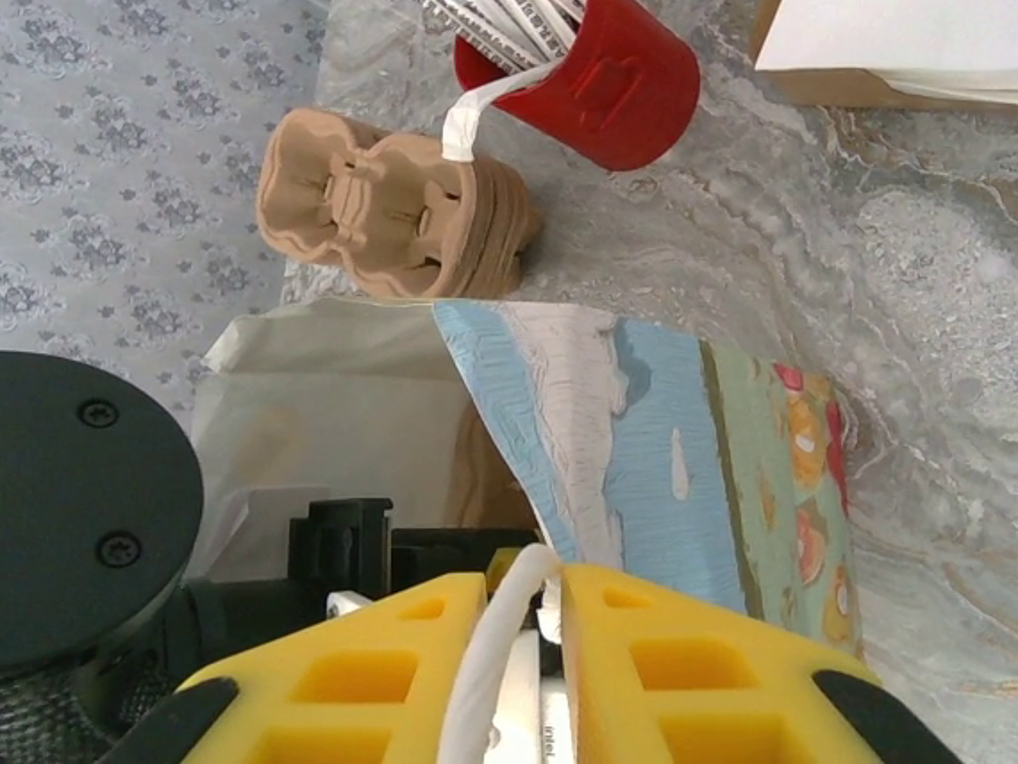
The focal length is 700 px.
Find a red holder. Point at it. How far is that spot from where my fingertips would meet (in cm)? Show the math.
Where the fingertips would meet: at (522, 600), depth ≈ 9.3 cm
Red holder: at (617, 102), depth ≈ 37.4 cm
Ahead = object depth − fingertip depth = 37.4 − 9.3 = 28.1 cm
Right of the fingertips ≈ 5.4 cm
Down from the fingertips ≈ -16.1 cm
Distance = √(ahead² + right² + down²) = √(28.1² + 5.4² + (-16.1)²) = 32.8 cm
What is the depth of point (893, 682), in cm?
30.9
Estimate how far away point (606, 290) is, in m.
0.447
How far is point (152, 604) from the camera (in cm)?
10.9
